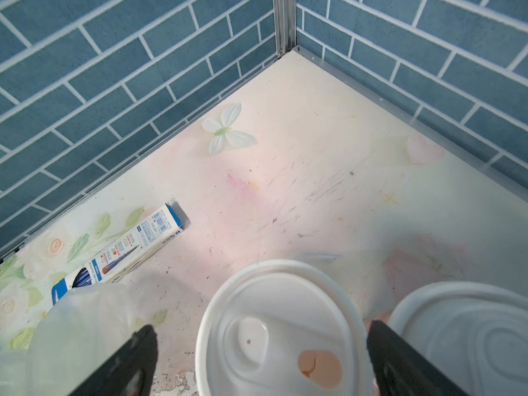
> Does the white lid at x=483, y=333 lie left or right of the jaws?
Right
